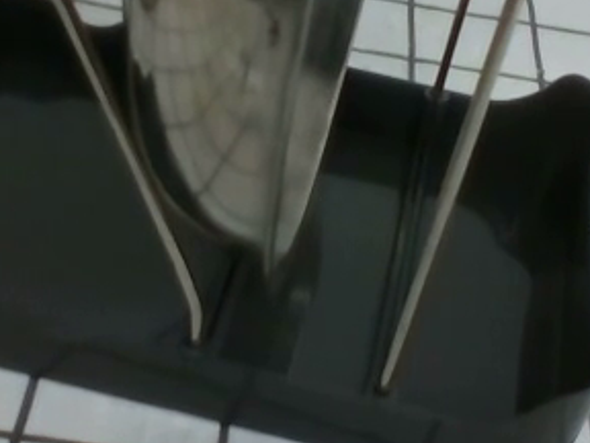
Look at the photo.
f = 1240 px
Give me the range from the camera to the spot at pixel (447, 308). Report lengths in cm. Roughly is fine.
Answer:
about 36 centimetres
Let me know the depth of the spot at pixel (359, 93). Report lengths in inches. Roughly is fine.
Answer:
about 16 inches
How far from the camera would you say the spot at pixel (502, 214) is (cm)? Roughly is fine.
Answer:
about 39 centimetres
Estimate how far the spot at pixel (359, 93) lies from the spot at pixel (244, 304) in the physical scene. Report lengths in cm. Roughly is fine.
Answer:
about 11 centimetres
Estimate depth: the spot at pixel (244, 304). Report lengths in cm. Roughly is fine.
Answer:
about 34 centimetres
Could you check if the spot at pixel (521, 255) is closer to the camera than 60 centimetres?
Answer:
yes
